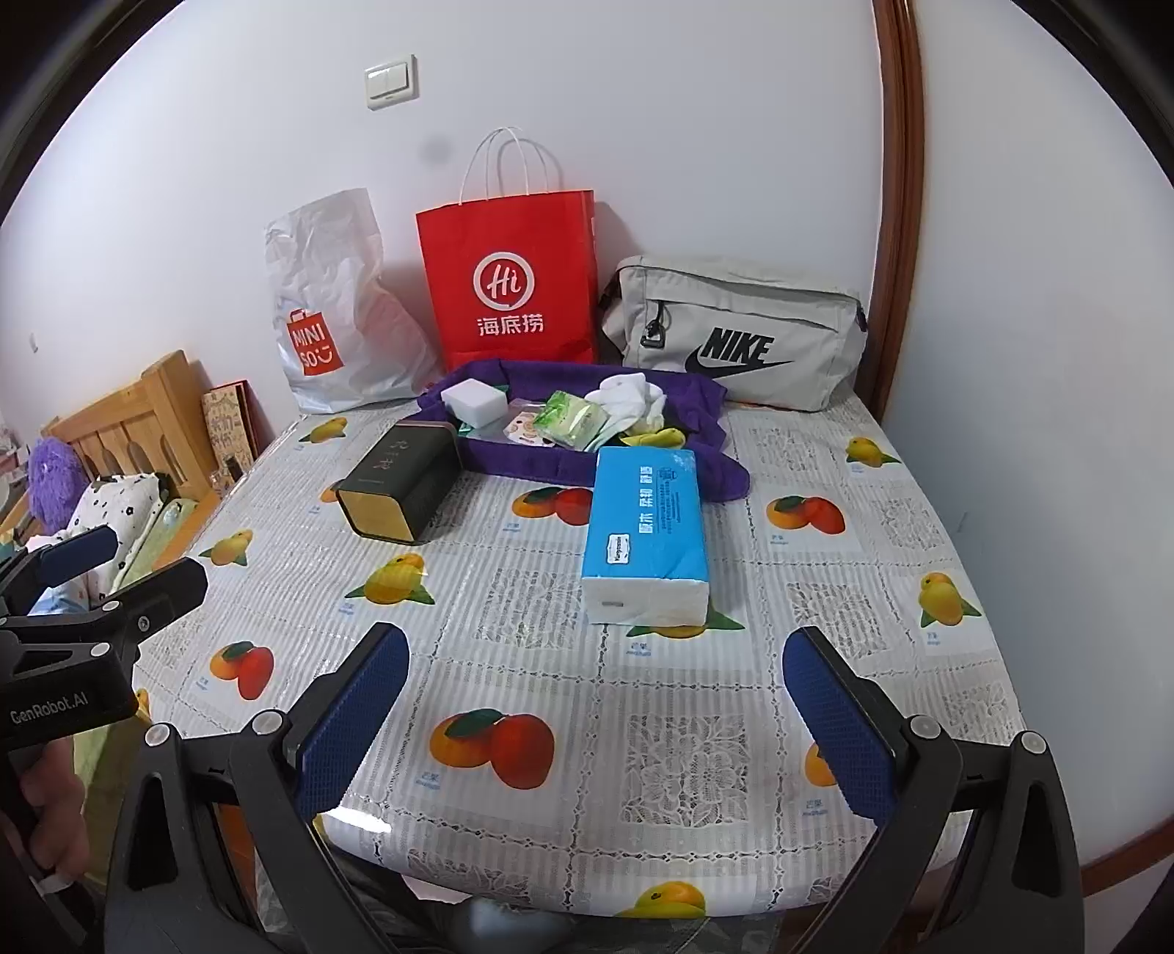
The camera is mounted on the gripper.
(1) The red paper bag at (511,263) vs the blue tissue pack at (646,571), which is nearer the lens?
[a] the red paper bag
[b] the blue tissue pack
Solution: b
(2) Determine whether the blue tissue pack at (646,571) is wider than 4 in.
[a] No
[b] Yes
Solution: a
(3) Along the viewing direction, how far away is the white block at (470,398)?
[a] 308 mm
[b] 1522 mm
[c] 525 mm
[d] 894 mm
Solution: c
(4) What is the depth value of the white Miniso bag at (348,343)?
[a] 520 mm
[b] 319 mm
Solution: a
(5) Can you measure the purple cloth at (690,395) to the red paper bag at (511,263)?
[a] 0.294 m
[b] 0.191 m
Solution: a
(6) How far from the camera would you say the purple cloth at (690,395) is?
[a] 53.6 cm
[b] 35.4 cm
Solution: a
